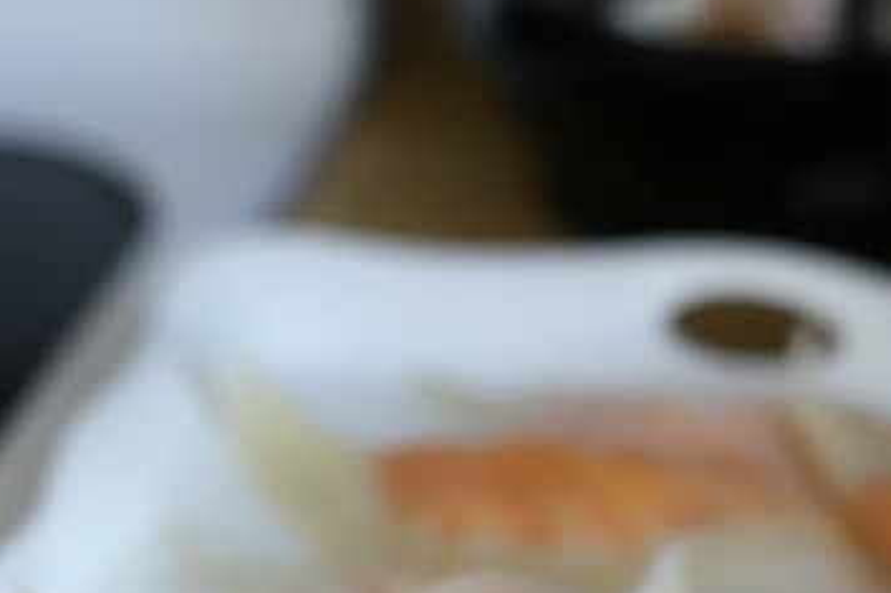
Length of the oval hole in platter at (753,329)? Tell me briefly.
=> 34 millimeters, roughly.
